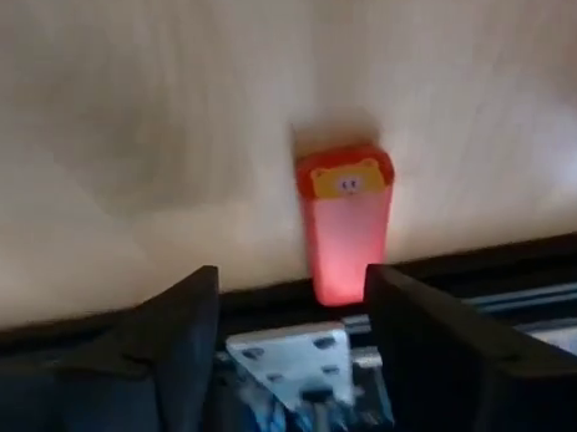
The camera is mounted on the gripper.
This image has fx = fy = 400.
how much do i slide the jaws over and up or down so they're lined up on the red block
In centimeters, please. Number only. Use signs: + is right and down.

[1.3, -1.3]

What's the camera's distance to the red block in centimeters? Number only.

10.9

